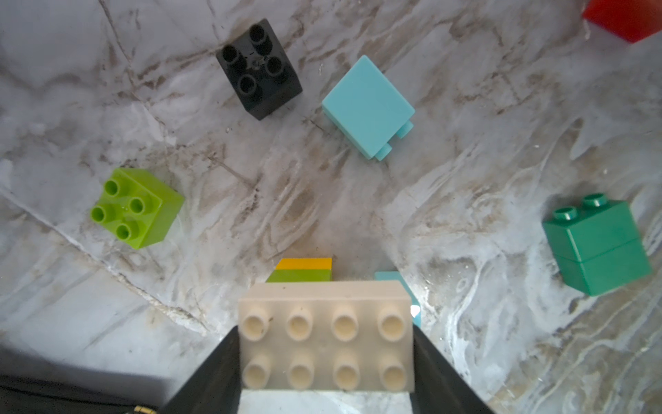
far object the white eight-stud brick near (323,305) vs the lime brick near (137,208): The lime brick.
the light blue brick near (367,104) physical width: 1.5 in.
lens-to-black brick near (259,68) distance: 4.7 in.
